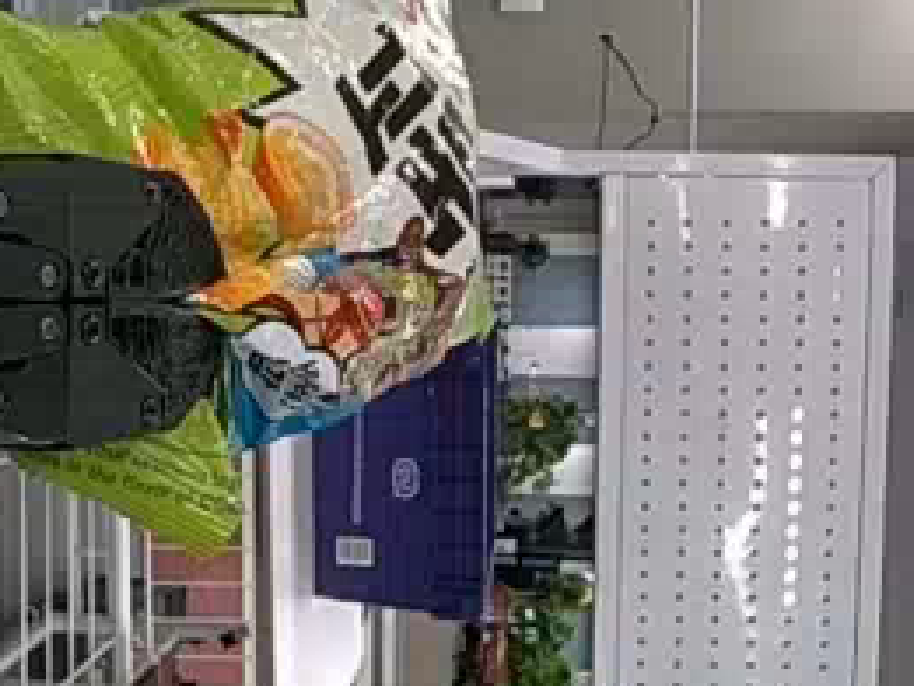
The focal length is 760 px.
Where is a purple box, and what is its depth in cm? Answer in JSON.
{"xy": [404, 460], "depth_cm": 137.3}
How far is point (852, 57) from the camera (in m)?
2.035
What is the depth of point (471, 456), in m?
1.348
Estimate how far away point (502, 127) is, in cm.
219.2
